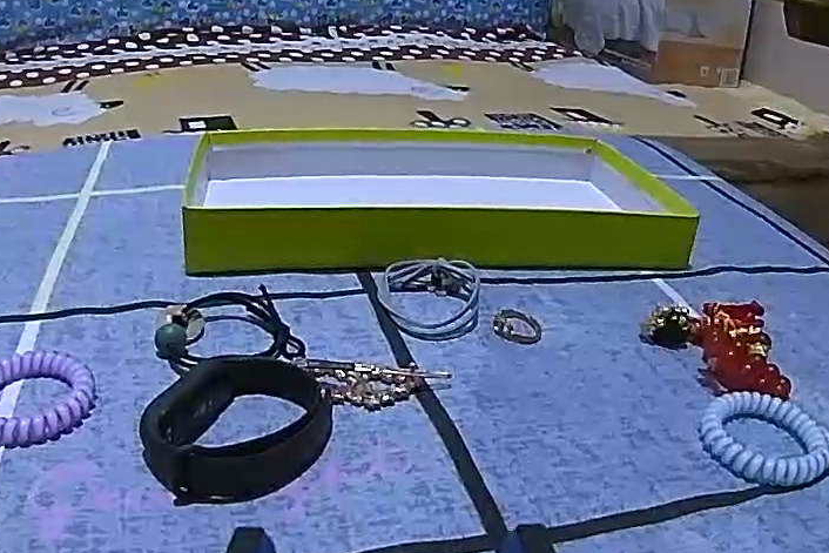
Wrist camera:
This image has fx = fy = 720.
Of the purple coil or the black wristband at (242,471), which would a right-moving sweep hit last?
The black wristband
From the camera's view, does putting your hand on the right side of the black wristband and pushing move the black wristband toward the purple coil?
Yes
